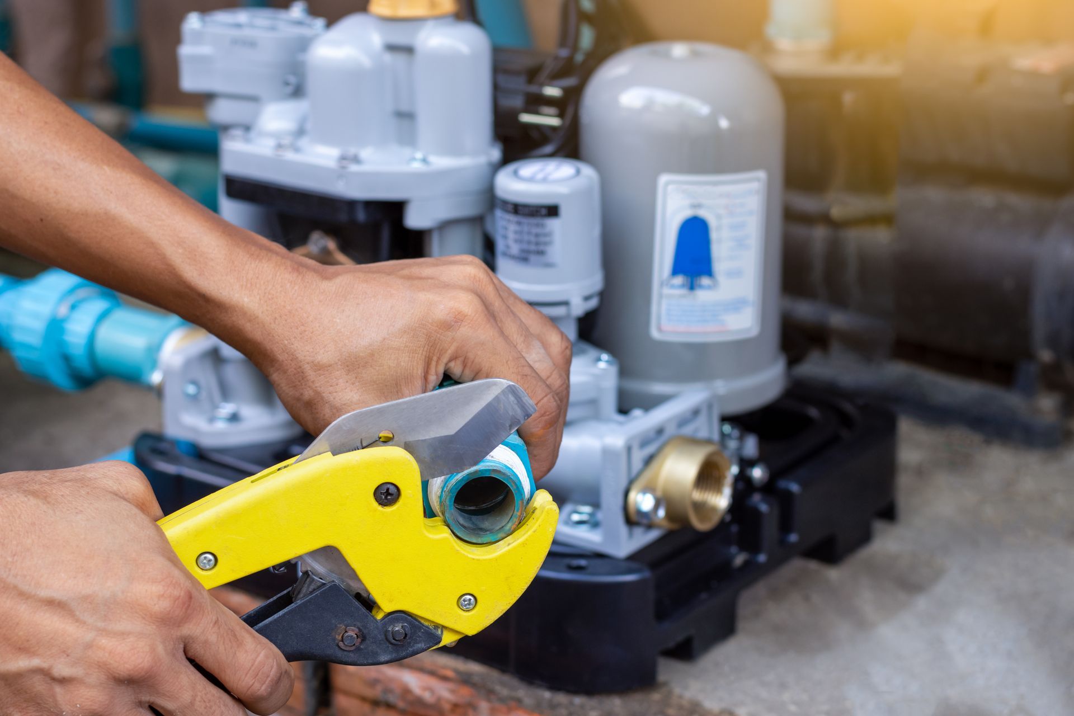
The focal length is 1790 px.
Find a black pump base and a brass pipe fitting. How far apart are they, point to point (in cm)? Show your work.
Black pump base: at (660, 578), depth ≈ 85.4 cm
Brass pipe fitting: at (682, 486), depth ≈ 83.6 cm
Difference in the image plane ≈ 4.6 cm
Depth difference = 85.4 - 83.6 = 1.8 cm
Total distance = sqrt(difference in the image plane^2 + depth difference^2) = sqrt(4.6^2 + 1.8^2) = 4.9 cm
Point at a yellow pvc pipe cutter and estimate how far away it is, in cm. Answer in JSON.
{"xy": [372, 531], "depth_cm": 67.6}
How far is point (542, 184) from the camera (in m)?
0.855
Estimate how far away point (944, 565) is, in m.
0.964
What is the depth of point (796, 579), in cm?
95.5
